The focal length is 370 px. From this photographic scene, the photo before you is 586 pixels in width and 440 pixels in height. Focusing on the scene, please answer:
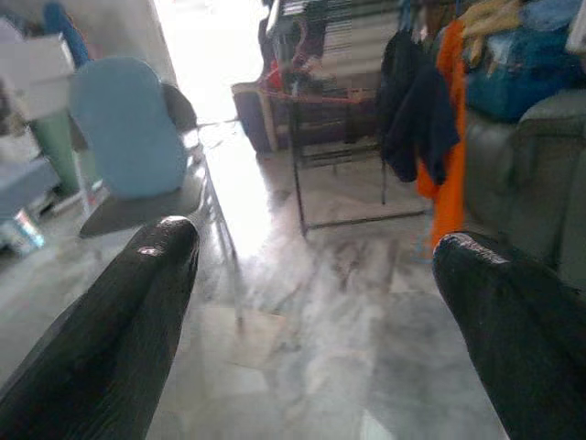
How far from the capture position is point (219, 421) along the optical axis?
3.040ft

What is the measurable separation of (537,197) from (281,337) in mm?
831

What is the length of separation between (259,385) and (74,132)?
3.053ft

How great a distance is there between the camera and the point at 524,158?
3.436 ft

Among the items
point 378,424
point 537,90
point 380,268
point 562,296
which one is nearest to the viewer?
point 562,296

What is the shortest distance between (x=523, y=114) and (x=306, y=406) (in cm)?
103.4

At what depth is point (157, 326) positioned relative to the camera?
0.073 metres

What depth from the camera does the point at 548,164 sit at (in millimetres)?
974

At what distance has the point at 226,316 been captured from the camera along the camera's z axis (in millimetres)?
1232

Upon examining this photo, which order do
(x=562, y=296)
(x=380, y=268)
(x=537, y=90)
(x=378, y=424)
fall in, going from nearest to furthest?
(x=562, y=296) → (x=378, y=424) → (x=537, y=90) → (x=380, y=268)

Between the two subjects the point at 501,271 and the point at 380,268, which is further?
the point at 380,268

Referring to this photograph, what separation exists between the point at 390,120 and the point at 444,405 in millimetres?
720

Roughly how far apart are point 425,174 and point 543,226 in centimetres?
35.1

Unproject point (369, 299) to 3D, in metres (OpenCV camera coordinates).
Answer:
(0.233, 0.256, 1.205)

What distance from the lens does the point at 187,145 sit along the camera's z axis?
4.181 ft

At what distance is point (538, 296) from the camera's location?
0.222 feet

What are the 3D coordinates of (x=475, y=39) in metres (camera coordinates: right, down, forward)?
(0.589, -0.594, 1.230)

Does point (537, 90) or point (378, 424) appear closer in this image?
point (378, 424)

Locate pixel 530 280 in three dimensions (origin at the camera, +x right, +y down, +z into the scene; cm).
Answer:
(4.4, 1.2, 7.1)

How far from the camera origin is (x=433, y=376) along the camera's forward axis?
3.086 ft

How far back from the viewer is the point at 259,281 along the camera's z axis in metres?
1.361

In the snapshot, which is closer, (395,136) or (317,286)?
(395,136)

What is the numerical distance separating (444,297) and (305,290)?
1.205 meters
